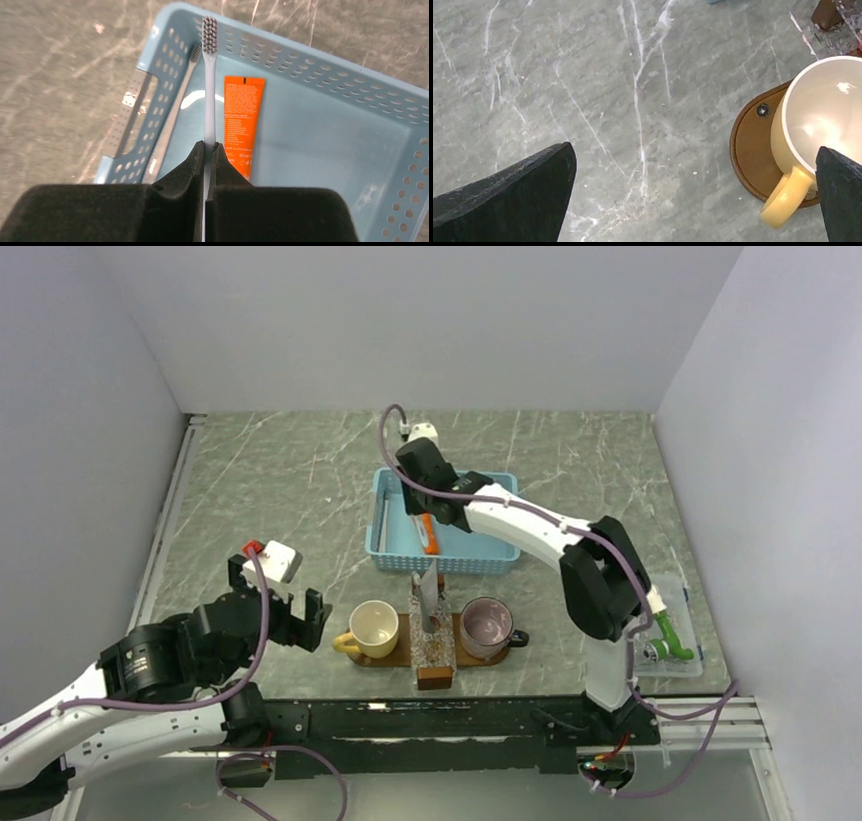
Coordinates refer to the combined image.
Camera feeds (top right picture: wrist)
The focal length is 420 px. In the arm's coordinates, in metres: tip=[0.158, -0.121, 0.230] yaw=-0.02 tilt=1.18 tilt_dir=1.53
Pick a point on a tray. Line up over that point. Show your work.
Tray: pixel (750, 152)
Spot straight below the gripper: (693, 201)
Gap right in the picture ≈ 0.045 m
Gap up in the picture ≈ 0.037 m
Picture right, in the arm's axes = (cos(yaw), sin(yaw)) = (cos(-0.02), sin(-0.02)) = (1.000, -0.020)
Picture up, in the arm's axes = (-sin(yaw), cos(yaw)) = (0.020, 1.000)
Move = gap right * picture right + gap up * picture up = 0.045 * (1.000, -0.020) + 0.037 * (0.020, 1.000) = (0.046, 0.036) m
Goal = tip + move = (0.158, -0.121) + (0.046, 0.036) = (0.204, -0.085) m
Length of the move = sqrt(0.046^2 + 0.036^2) = 0.058 m
Lined up to begin with (within 0.02 m)? 0.058 >= 0.02, so no
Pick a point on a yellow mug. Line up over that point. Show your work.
Yellow mug: pixel (845, 113)
Spot straight below the gripper: (693, 201)
Gap right in the picture ≈ 0.113 m
Gap up in the picture ≈ 0.060 m
Picture right, in the arm's axes = (cos(yaw), sin(yaw)) = (cos(-0.02), sin(-0.02)) = (1.000, -0.020)
Picture up, in the arm's axes = (-sin(yaw), cos(yaw)) = (0.020, 1.000)
Move = gap right * picture right + gap up * picture up = 0.113 * (1.000, -0.020) + 0.060 * (0.020, 1.000) = (0.114, 0.058) m
Goal = tip + move = (0.158, -0.121) + (0.114, 0.058) = (0.272, -0.063) m
Length of the move = sqrt(0.114^2 + 0.058^2) = 0.128 m
Lined up to begin with (within 0.02 m)? 0.128 >= 0.02, so no
